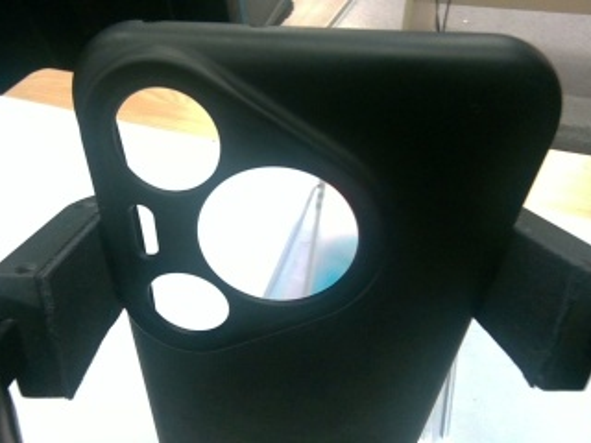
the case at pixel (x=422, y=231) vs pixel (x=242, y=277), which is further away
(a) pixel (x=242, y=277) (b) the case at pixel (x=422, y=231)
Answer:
a
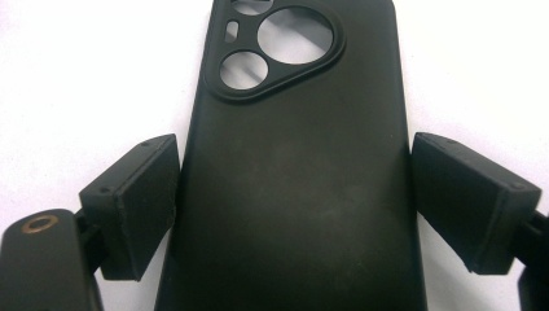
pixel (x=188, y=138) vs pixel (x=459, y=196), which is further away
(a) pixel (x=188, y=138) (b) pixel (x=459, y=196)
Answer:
a
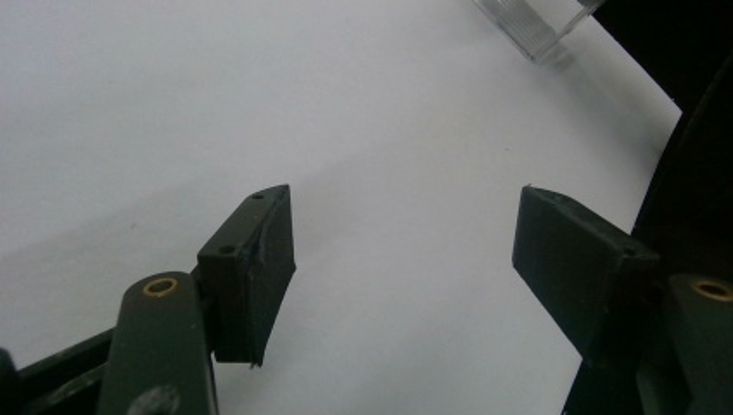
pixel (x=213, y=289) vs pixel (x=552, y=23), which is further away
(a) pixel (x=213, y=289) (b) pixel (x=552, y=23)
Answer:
b
